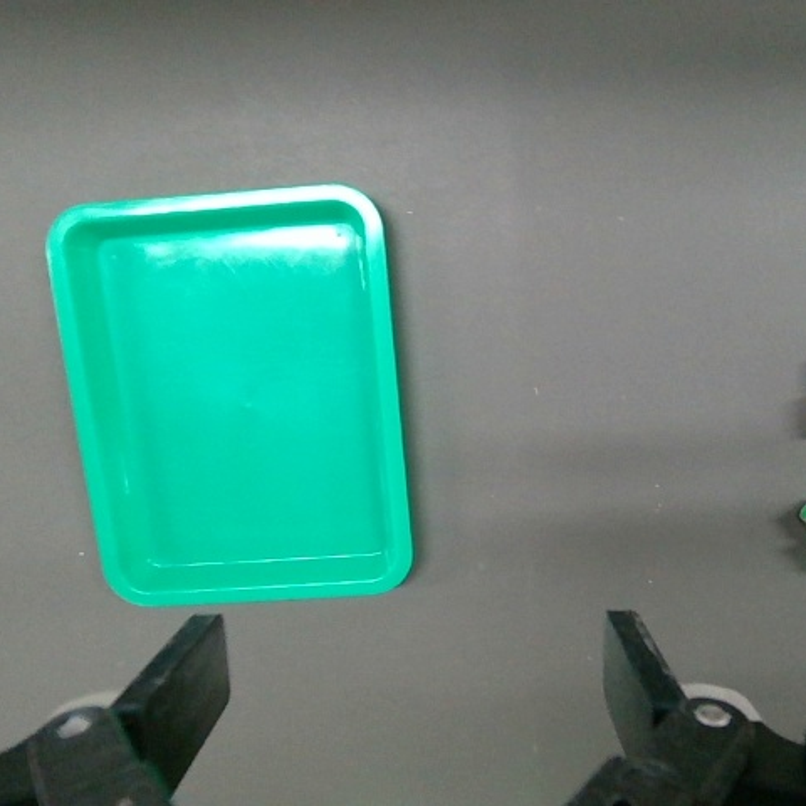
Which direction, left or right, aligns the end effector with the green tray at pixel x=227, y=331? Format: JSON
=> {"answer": "left"}
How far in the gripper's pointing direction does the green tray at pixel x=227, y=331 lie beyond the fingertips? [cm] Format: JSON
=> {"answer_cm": 38.3}
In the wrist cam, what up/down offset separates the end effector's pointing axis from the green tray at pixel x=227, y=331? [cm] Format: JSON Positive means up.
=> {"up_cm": 9.4}
